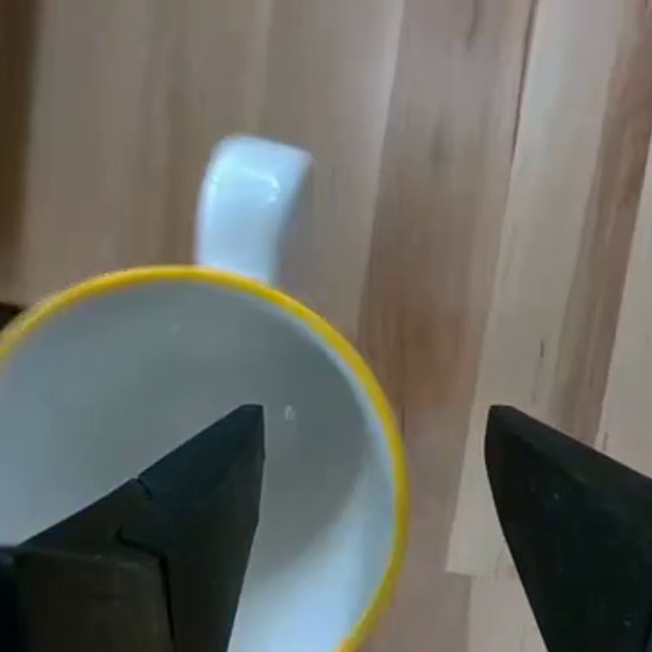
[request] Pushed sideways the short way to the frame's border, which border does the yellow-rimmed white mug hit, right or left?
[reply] left
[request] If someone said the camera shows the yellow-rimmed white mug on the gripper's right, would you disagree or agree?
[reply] disagree
